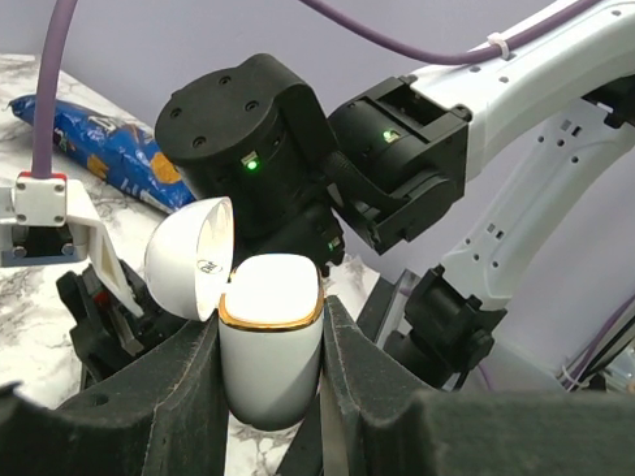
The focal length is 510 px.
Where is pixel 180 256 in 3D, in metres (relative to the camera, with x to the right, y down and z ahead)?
(-0.028, 0.004, 0.102)

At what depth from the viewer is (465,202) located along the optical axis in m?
0.783

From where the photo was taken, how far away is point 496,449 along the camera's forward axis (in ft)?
0.105

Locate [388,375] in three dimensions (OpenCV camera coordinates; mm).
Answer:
(12, 23, 87)

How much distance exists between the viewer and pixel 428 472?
0.035 meters

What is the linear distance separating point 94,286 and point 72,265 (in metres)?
0.247

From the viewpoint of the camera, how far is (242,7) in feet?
2.618

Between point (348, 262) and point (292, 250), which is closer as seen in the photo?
point (292, 250)

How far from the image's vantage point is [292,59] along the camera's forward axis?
2.619ft

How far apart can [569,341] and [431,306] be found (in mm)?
405

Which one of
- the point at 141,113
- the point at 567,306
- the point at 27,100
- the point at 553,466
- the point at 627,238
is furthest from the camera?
the point at 141,113

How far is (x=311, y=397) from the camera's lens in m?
0.110

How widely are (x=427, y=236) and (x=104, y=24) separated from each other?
0.667 m

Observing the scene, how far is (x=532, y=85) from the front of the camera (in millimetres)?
300

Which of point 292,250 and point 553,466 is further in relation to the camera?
point 292,250

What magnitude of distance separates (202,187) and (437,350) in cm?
35.6

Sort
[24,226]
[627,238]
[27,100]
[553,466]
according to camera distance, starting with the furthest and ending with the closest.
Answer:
[627,238]
[27,100]
[24,226]
[553,466]

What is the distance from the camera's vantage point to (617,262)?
734 mm

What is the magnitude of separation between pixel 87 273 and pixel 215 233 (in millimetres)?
171

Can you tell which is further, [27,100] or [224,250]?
[27,100]

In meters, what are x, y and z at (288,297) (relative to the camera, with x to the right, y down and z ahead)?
(-0.006, 0.013, 0.110)

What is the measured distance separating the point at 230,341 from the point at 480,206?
0.727m

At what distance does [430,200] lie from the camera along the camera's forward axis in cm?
27.1
